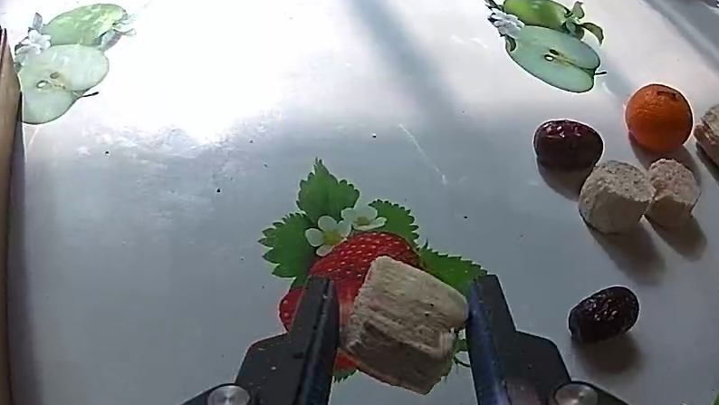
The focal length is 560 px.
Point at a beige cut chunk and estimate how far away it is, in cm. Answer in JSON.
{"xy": [402, 326], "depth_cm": 10.4}
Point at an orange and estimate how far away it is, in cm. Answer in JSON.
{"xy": [658, 113], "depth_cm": 24.5}
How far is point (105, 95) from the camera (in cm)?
22.8
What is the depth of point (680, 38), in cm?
34.4
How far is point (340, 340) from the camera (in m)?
0.112
